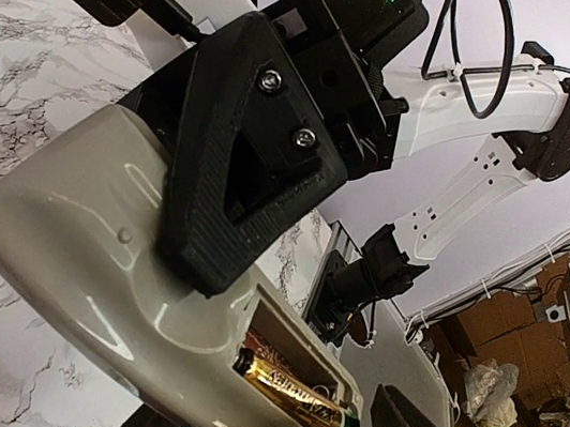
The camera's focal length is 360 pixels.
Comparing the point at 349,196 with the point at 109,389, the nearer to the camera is the point at 109,389.
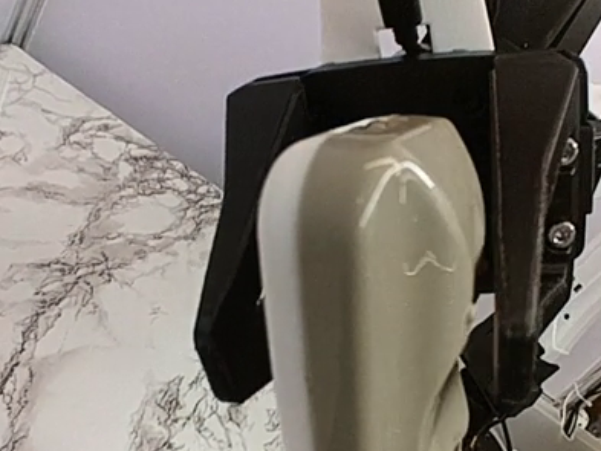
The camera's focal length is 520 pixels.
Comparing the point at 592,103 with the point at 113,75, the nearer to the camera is the point at 592,103.
